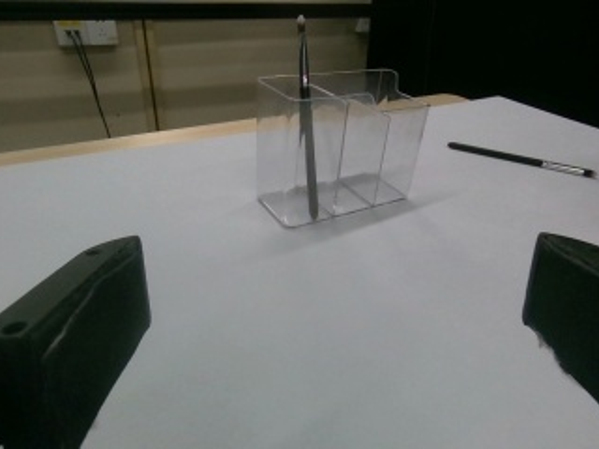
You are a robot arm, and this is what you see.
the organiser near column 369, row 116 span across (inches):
5.2
